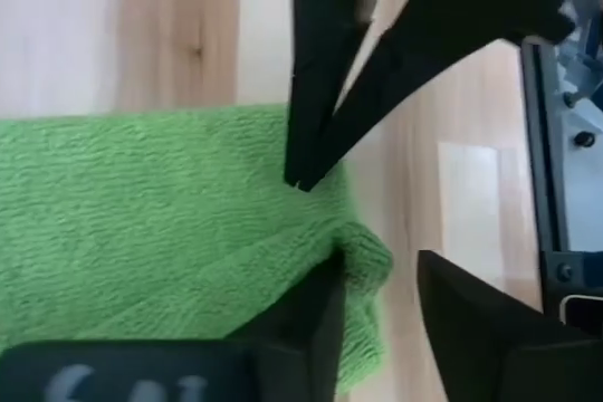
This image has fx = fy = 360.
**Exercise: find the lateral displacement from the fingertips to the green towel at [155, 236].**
For the green towel at [155, 236]: 6.6cm left.

